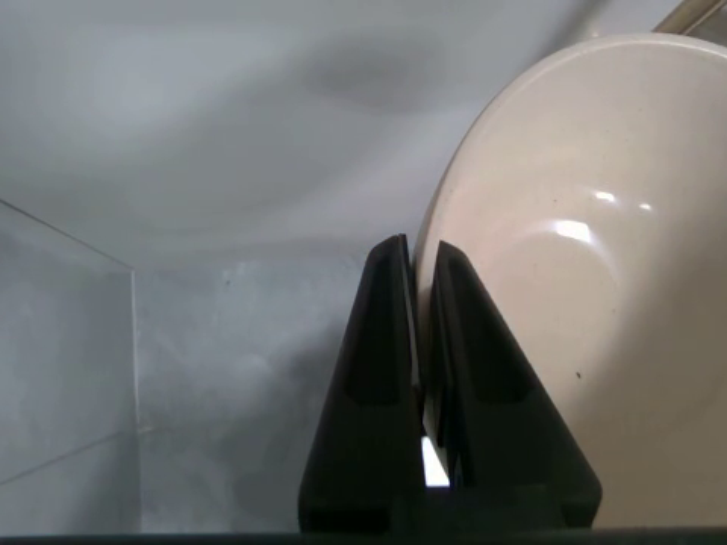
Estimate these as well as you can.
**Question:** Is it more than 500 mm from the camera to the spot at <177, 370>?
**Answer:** yep

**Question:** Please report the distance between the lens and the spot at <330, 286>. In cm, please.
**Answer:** 78.6 cm

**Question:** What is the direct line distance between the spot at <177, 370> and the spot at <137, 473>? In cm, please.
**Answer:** 15.0 cm

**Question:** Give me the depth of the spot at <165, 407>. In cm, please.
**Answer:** 72.4 cm

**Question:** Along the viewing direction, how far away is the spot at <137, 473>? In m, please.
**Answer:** 0.698 m

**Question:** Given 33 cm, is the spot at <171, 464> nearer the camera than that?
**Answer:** nope

